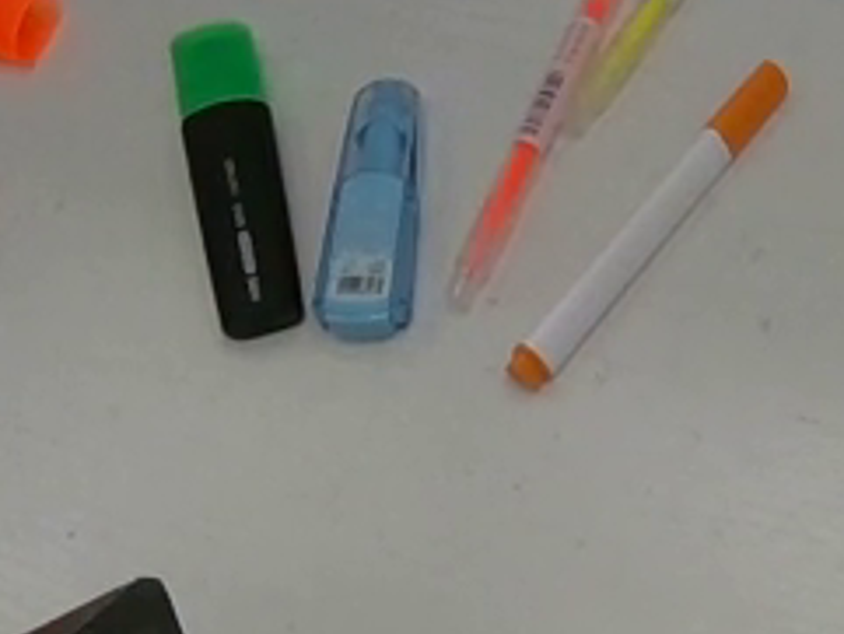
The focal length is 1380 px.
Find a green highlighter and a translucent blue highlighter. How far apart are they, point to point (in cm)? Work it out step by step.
Green highlighter: pixel (218, 64), depth ≈ 41.8 cm
Translucent blue highlighter: pixel (365, 278), depth ≈ 38.2 cm
Gap in the image plane ≈ 8.7 cm
Depth gap = 41.8 - 38.2 = 3.6 cm
Total distance = sqrt(gap in the image plane^2 + depth gap^2) = sqrt(8.7^2 + 3.6^2) = 9.4 cm
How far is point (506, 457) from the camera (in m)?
0.37
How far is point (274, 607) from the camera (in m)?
0.36
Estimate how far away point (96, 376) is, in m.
0.39
